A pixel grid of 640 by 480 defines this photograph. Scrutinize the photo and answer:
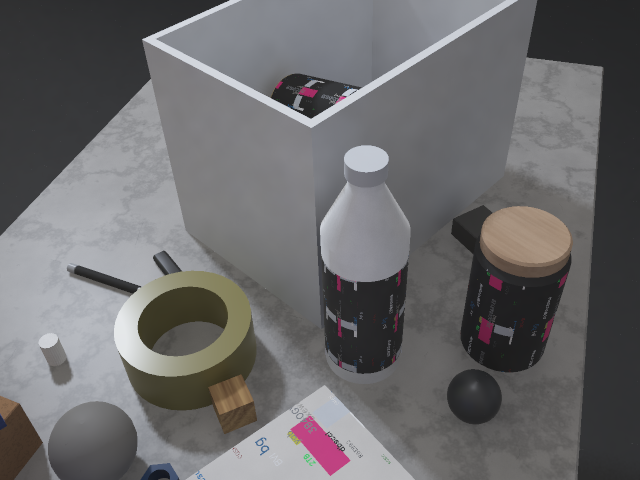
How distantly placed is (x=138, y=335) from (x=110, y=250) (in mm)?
174

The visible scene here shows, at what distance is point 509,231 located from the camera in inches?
20.54

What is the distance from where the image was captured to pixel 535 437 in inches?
21.34

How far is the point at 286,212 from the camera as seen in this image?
1.844ft

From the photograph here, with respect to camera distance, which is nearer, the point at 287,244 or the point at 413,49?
the point at 287,244

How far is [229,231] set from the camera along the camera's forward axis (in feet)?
2.156

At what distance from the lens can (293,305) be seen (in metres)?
0.643

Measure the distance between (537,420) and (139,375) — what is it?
32.2 cm

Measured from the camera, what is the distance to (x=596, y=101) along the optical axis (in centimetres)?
88.5

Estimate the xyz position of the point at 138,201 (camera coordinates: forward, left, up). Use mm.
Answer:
(770, 203, 43)

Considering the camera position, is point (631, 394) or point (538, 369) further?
point (631, 394)

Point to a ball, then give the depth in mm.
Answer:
(92,443), 485 mm

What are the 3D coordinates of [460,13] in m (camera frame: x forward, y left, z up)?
(0.696, -0.142, 0.230)

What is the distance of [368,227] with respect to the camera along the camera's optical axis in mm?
474

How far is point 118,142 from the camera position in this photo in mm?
854

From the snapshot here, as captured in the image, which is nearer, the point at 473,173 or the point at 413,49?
the point at 473,173

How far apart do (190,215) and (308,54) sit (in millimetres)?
213

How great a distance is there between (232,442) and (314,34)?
42.2 cm
